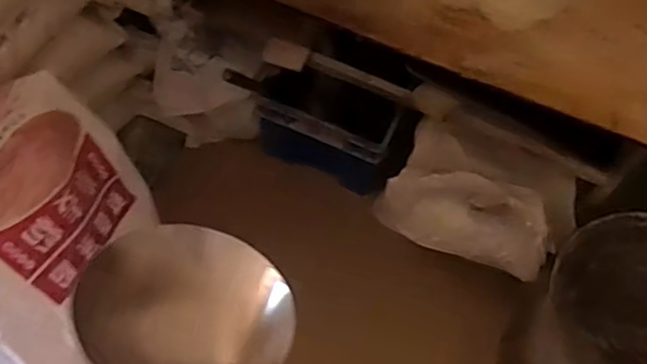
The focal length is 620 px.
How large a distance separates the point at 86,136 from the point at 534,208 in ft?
2.869

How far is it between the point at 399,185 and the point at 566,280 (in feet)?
1.407

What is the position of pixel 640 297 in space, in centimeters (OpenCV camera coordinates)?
(69.9, 25.3, 135.6)

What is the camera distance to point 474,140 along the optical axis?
4.443 feet

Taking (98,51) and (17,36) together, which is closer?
(17,36)

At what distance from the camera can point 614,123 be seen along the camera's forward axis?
3.419 feet

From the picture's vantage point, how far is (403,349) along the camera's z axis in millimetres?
1598

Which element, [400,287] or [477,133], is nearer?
[477,133]

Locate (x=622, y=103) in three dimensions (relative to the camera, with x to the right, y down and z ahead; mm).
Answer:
(518, -136, 1067)

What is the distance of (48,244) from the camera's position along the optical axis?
1.023 m

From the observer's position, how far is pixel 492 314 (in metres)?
1.508

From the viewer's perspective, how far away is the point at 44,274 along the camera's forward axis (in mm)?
1014

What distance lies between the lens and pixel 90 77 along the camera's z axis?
1.472 m

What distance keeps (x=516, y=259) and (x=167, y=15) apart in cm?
96.5

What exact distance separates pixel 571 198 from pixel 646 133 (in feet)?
0.919

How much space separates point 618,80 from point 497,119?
27.4cm

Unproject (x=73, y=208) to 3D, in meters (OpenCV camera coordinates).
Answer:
(-0.428, 0.045, 1.053)

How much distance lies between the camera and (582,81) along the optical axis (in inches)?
43.20

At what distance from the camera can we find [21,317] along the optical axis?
992 millimetres

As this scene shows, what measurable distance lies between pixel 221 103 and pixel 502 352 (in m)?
0.920

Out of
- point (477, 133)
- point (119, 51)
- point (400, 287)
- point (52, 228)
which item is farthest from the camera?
point (400, 287)

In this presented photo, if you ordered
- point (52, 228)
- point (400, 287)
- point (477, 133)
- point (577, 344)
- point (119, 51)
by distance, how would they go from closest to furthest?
point (52, 228) → point (577, 344) → point (477, 133) → point (119, 51) → point (400, 287)
